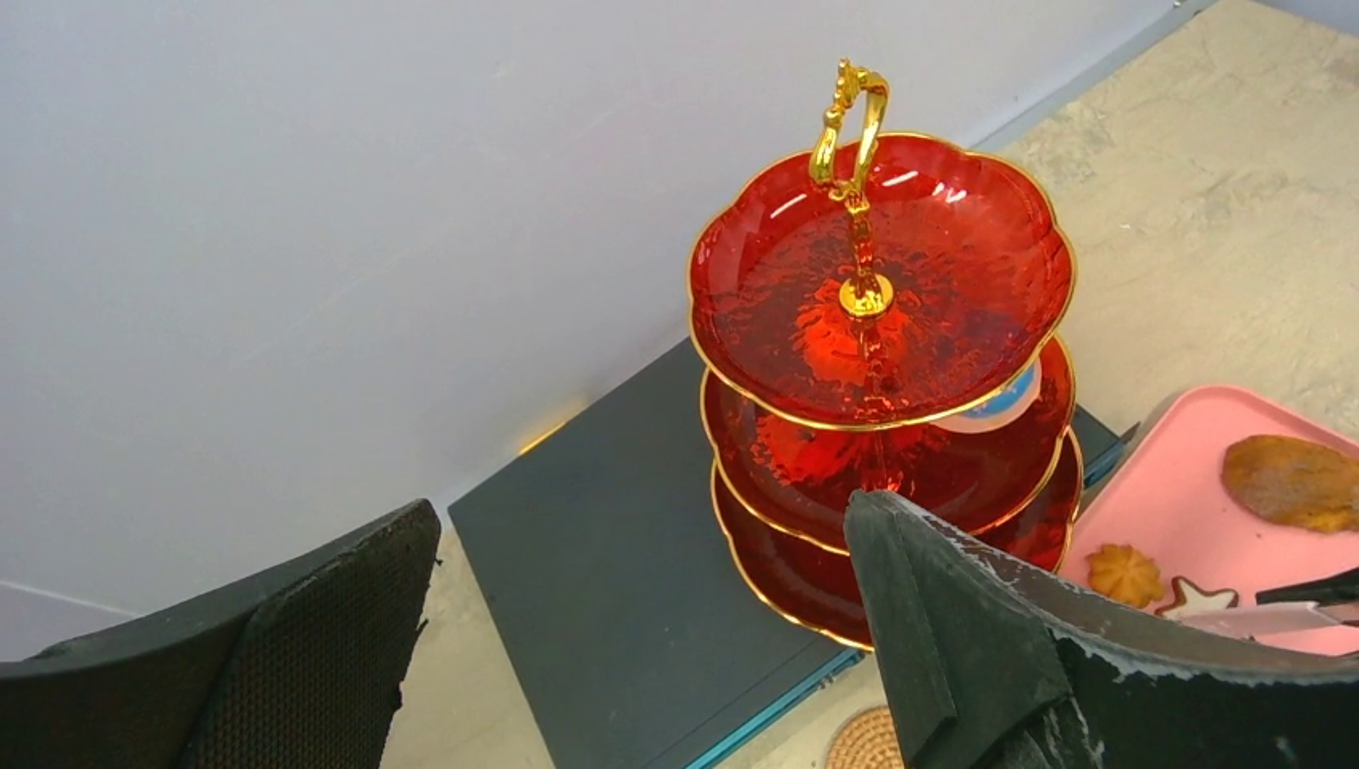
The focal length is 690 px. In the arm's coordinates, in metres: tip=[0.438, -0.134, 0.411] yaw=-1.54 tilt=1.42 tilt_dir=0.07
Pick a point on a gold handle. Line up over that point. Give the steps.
Gold handle: pixel (866, 292)
Going straight down, the gripper lands at: (845, 734)
Gap right in the image ≈ 0.055 m
Gap up in the image ≈ 0.142 m
Image right, in the arm's axes = (cos(yaw), sin(yaw)) = (cos(-1.54), sin(-1.54)) = (0.031, -1.000)
Image up, in the arm's axes = (-sin(yaw), cos(yaw)) = (1.000, 0.031)
Move = gap right × image right + gap up × image up = 0.055 × (0.031, -1.000) + 0.142 × (1.000, 0.031) = (0.144, -0.051) m
Target = tip + move = (0.438, -0.134) + (0.144, -0.051) = (0.582, -0.185) m
Length of the move = √(0.144² + (-0.051)²) = 0.153 m
Lined up to begin with (within 0.02 m)? 0.153 ≥ 0.02, so no
